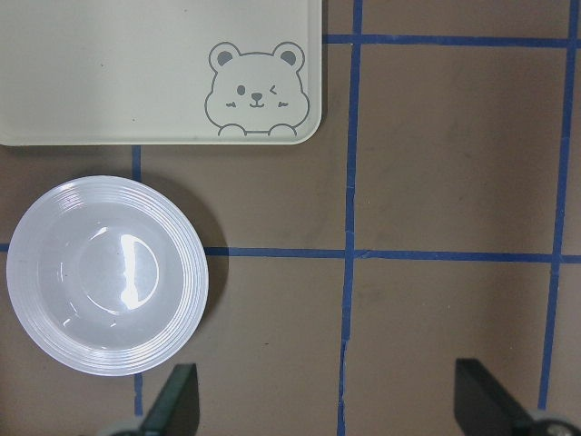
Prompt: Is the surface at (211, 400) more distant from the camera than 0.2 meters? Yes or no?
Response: Yes

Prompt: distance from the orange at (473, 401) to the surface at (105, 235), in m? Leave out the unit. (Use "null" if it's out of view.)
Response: null

